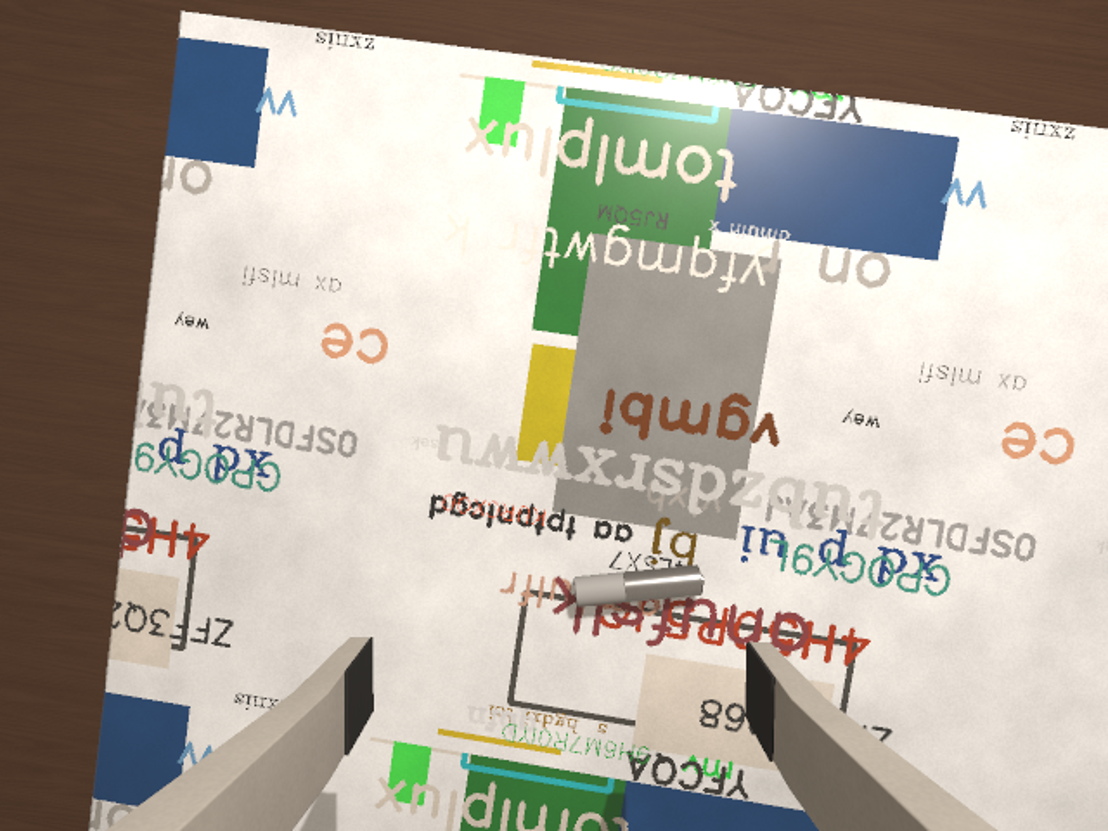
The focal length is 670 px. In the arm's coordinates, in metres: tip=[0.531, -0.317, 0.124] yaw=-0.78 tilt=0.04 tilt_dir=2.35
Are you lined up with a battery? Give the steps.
Battery: pixel (639, 586)
Going straight down, the gripper lands at: (569, 565)
Error right in the picture ≈ 0.025 m
Error up in the picture ≈ -0.004 m
Picture right, in the arm's axes = (cos(yaw), sin(yaw)) = (cos(-0.78), sin(-0.78)) = (0.711, -0.703)
Picture up, in the arm's axes = (-sin(yaw), cos(yaw)) = (0.703, 0.711)
Move = error right × picture right + error up × picture up = 0.025 × (0.711, -0.703) + (-0.004) × (0.703, 0.711) = (0.015, -0.020) m
New position = tip + move = (0.531, -0.317) + (0.015, -0.020) = (0.546, -0.337) m
Distance to move = √(0.015² + (-0.020)²) = 0.025 m
Lined up (within 0.02 m)? 0.025 ≥ 0.02, so no
